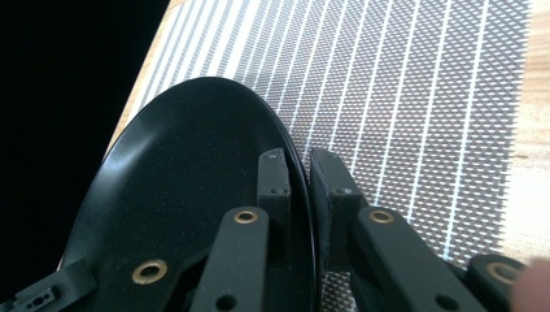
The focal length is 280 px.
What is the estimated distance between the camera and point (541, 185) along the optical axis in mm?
81

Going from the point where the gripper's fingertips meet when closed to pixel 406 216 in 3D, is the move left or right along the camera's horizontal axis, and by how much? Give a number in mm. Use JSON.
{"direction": "right", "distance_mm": 38}

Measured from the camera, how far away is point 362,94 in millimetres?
127

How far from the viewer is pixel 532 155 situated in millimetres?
84

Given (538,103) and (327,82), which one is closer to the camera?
(538,103)

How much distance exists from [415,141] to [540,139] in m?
0.034

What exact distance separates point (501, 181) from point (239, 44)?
6.87 inches

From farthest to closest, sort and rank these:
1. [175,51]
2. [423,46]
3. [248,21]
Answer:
[175,51], [248,21], [423,46]

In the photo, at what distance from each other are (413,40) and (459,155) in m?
0.055

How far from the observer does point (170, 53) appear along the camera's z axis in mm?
273

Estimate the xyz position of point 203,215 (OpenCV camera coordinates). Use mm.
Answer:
(-41, 34, 162)

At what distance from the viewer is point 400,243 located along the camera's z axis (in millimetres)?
60

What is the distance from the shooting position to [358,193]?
0.244 feet

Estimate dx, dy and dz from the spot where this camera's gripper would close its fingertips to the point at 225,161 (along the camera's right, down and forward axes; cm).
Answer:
(-3.7, -0.3, 5.0)

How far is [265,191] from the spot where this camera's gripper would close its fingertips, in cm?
3.8

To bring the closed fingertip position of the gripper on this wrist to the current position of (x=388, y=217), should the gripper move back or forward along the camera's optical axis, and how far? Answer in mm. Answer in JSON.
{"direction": "back", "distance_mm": 43}

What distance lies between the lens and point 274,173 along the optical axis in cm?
8.6

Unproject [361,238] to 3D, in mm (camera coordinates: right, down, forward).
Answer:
(21, 20, 67)

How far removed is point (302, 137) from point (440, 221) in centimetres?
7.0

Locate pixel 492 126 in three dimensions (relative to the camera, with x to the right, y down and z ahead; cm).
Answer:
(7.2, -1.0, 9.3)

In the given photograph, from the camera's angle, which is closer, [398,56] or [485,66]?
[485,66]

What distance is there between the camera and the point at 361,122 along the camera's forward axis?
123 mm

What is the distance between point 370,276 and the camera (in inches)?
2.58

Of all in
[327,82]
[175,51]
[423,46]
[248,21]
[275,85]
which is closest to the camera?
[423,46]

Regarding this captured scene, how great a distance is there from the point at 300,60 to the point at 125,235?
165mm

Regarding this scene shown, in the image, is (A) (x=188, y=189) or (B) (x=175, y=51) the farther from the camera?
(B) (x=175, y=51)
